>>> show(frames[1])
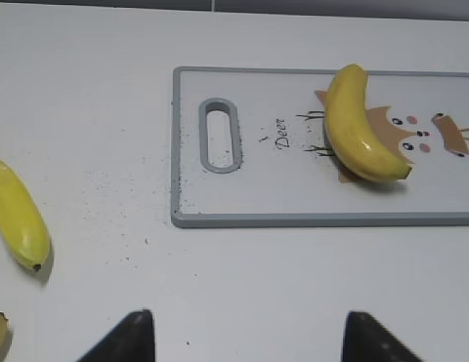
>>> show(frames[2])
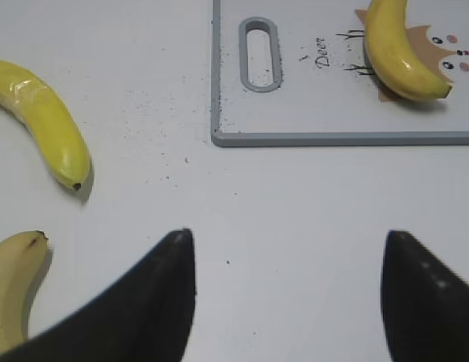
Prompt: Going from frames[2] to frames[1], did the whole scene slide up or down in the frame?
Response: Down.

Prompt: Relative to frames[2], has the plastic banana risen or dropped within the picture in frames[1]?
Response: Dropped.

